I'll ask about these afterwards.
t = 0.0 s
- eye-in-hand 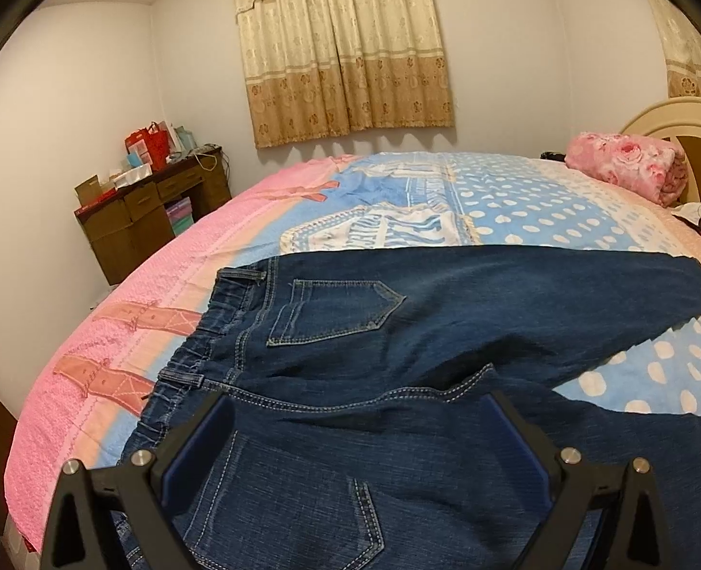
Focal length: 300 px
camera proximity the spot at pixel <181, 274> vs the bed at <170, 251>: the spot at pixel <181, 274>
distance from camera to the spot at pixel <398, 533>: 5.0 inches
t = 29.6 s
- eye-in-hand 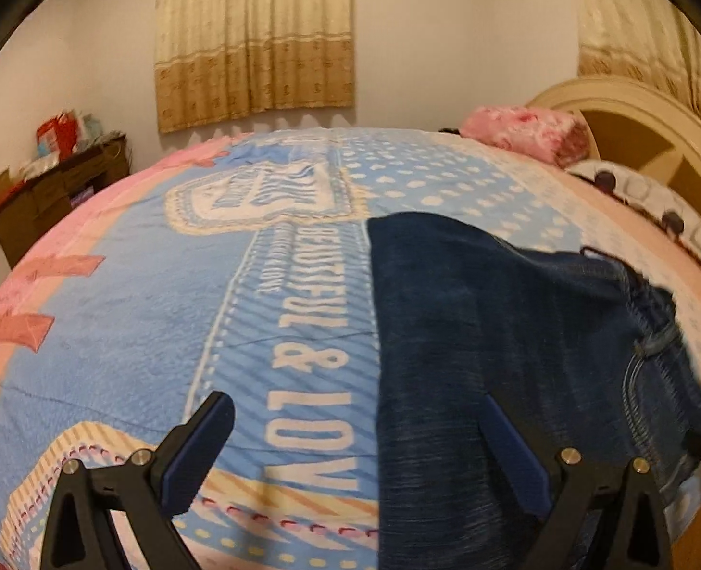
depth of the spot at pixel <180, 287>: 9.5 inches
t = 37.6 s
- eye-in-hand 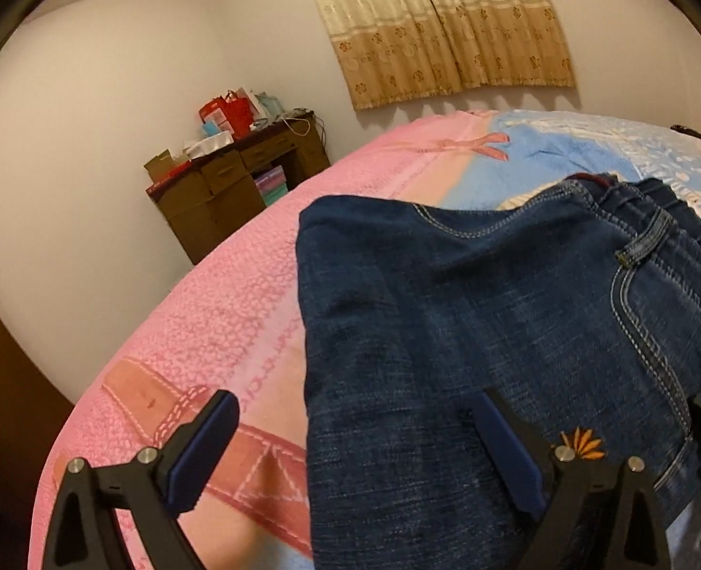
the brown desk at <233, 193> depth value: 57.7 inches
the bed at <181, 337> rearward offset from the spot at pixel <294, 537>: 4.2 inches
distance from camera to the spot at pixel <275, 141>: 67.7 inches
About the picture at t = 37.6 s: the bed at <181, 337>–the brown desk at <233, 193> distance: 57.9 inches
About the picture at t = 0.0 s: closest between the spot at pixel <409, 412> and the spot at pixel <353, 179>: the spot at pixel <409, 412>
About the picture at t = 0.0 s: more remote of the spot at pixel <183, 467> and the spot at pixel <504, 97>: the spot at pixel <504, 97>
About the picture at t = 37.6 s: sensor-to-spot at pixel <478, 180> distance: 11.8 inches
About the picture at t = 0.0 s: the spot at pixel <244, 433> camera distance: 7.8 inches
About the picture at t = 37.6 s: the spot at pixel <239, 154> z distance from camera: 58.0 inches
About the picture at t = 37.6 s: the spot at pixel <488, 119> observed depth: 25.6 inches
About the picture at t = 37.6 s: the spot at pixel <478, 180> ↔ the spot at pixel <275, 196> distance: 66.2 inches
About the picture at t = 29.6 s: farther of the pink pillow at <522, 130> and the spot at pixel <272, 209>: the pink pillow at <522, 130>
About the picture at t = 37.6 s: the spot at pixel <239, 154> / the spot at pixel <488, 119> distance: 52.1 inches
